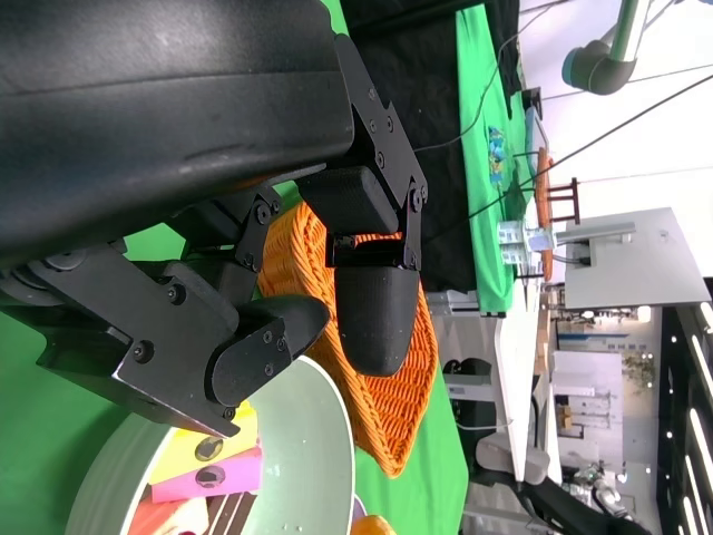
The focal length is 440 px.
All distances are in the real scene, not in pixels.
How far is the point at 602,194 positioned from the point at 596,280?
89.9 centimetres

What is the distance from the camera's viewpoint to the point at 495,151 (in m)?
0.995

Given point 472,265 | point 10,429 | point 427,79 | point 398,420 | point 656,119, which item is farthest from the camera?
point 656,119

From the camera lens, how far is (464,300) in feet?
3.609

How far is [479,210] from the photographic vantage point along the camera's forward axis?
0.958m

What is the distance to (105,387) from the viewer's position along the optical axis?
0.080 metres

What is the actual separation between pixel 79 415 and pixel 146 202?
9.67 inches

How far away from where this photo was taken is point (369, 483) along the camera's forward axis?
0.536 metres

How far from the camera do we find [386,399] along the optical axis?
506 millimetres

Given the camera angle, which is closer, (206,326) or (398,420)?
(206,326)

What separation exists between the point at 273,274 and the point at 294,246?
5.0cm

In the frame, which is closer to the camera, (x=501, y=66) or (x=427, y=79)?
(x=427, y=79)

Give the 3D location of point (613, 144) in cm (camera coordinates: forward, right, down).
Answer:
(190.2, 109.6, -54.9)

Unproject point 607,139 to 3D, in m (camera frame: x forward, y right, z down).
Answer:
(1.894, 1.067, -0.566)

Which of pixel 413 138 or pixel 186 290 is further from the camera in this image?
pixel 413 138

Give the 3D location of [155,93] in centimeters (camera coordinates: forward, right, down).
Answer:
(6.0, -2.9, -2.5)

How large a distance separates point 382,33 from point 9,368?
31.53 inches

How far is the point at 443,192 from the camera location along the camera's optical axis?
958 mm

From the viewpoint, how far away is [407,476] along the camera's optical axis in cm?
63.8

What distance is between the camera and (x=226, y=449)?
10.35 inches

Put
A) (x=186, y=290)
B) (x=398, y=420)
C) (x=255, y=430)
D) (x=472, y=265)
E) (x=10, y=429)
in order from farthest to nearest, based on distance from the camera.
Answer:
(x=472, y=265) > (x=398, y=420) > (x=255, y=430) > (x=10, y=429) > (x=186, y=290)

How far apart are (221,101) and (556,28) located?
2.035m

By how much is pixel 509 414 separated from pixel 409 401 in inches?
32.98
